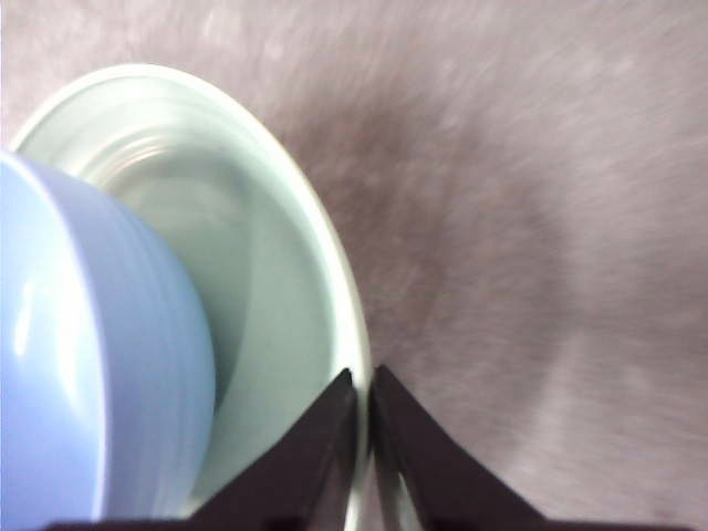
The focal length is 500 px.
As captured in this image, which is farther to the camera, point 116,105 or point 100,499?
point 116,105

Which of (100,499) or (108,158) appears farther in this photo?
(108,158)

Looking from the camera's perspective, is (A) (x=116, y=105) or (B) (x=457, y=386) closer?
(A) (x=116, y=105)

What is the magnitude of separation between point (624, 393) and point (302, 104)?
0.672 feet

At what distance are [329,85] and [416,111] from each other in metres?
0.058

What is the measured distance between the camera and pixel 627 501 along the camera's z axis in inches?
6.34

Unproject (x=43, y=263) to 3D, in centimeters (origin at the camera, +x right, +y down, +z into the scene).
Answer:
(-11.3, 0.0, 17.7)

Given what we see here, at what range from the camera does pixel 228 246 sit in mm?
162

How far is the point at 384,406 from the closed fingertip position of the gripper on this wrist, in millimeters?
23

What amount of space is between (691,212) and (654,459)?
0.275ft

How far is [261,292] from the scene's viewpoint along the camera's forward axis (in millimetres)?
155

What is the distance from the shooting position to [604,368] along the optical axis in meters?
0.174

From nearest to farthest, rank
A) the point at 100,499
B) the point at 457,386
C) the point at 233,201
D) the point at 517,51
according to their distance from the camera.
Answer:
the point at 100,499 → the point at 233,201 → the point at 457,386 → the point at 517,51

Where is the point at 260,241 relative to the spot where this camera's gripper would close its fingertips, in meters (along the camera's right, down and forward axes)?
(-0.033, -0.037, 0.033)

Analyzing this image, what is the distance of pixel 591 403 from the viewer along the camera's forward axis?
0.567 feet

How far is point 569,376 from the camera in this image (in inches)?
7.01

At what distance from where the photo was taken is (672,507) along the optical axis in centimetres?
15.5

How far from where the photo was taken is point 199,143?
0.161 m

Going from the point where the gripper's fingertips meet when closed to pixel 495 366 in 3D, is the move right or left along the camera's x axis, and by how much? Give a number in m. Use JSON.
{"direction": "right", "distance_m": 0.049}

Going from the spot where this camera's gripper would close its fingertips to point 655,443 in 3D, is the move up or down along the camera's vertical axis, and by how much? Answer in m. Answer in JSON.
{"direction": "down", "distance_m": 0.028}

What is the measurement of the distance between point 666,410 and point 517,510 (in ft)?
0.405

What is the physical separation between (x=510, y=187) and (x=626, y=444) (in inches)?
4.04

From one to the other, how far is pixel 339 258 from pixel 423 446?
6.4 cm

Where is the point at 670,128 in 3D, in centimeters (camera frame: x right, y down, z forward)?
(11.2, -4.9, 18.3)

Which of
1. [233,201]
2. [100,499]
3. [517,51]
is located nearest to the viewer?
[100,499]

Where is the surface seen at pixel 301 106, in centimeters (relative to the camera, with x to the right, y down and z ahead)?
(-3.3, -8.5, 27.1)

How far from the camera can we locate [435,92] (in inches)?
9.18
